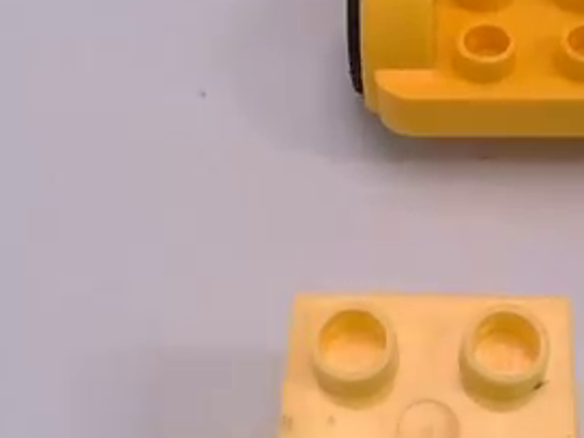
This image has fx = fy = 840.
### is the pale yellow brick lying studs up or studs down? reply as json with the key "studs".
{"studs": "up"}

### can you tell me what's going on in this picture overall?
it's a close look down at a plain, pale greyish surface with two toy building bricks on it, both cut off by the edge of the photo. a pale yellow one is at the bottom right, and a deeper yellow-orange one with a rounded corner and something black at its side is at the top right. the left side is mostly empty.

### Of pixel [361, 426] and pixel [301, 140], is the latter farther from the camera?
Yes

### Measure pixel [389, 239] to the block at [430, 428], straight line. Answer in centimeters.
Around 5.3 cm, point to point.

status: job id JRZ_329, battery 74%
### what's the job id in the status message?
the job id is JRZ_329.

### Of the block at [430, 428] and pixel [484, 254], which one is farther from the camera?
Pixel [484, 254] is the farther one.

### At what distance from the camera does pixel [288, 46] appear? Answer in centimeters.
Its depth is about 16.6 cm.

